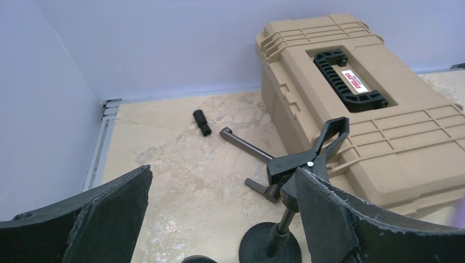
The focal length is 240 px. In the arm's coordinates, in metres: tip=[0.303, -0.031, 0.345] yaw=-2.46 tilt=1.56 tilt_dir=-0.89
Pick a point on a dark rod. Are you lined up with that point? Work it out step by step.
Dark rod: pixel (226, 134)
Spot straight below the gripper: below the picture
Offset right in the picture ≈ -0.021 m
Offset up in the picture ≈ 0.289 m
Picture right, in the arm's axes = (cos(yaw), sin(yaw)) = (cos(-2.46), sin(-2.46)) = (-0.777, -0.630)
Picture up, in the arm's axes = (-sin(yaw), cos(yaw)) = (0.630, -0.777)
Move = offset right × picture right + offset up × picture up = -0.021 × (-0.777, -0.630) + 0.289 × (0.630, -0.777) = (0.198, -0.211) m
New position = tip + move = (0.303, -0.031) + (0.198, -0.211) = (0.501, -0.242) m
Distance to move = √(0.198² + (-0.211)²) = 0.289 m
Lined up (within 0.02 m)? 0.289 ≥ 0.02, so no
